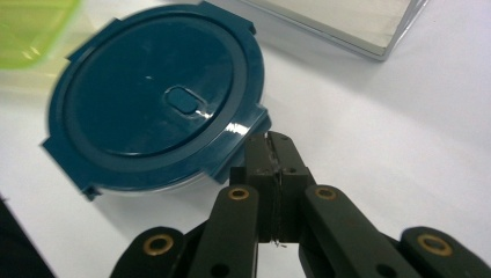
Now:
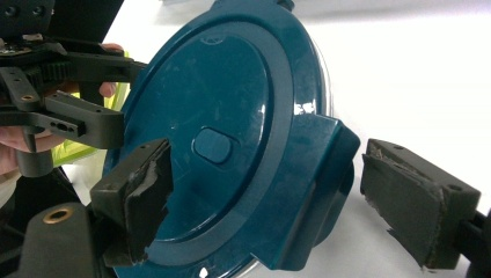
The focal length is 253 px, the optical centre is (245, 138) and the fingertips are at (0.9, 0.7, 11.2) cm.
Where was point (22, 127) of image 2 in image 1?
out of view
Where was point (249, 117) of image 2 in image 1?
[214, 91]
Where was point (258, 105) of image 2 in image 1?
[222, 86]
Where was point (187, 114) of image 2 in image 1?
[162, 71]
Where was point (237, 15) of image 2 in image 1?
[218, 21]
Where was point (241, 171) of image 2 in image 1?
[201, 121]
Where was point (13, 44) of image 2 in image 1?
out of view
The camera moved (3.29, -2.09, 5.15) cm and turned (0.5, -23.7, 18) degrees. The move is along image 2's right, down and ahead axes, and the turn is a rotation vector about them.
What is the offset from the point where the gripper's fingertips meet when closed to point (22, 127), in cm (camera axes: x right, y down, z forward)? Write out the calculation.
Same point in image 1: out of view, so can't triangulate
Depth ≈ 15.0 cm
Right of the camera ≈ -13.4 cm
Down from the camera ≈ -0.6 cm
Offset = (right, down, depth) − fingertips = (-13.4, -0.6, 15.0) − (0.9, 0.7, 11.2) = (-14.3, -1.3, 3.8) cm
Between the fingers? no
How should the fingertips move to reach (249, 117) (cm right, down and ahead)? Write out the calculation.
Same point in image 1: (214, 91)
Lens distortion: small
Corrected for the turn = (214, 91) rotated by (-0.5, 23.7, -18) degrees = (306, 88)
Parallax in x = 306 − 249 = 57 px
Pixels from centre = 306 − 245 = 61 px
Depth = (focal length × move right − pixels from centre × move ahead) ÷ parallax = (253 × 3.29 − 61 × 5.15) ÷ 57 = (832.37 − 314.15) ÷ 57 = 518.22 ÷ 57 = 9.1 cm
Right of the camera = (x − centre x) × depth ÷ focal length = (249 − 245) × 9.1 ÷ 253 = 0.1 cm
Down from the camera = (y − centre y) × depth ÷ focal length = (117 − 138) × 9.1 ÷ 253 = -0.8 cm
Offset = (right, down, depth) − fingertips = (0.1, -0.8, 9.1) − (0.9, 0.7, 11.2) = (-0.8, -1.5, -2.1) cm
Between the fingers? no
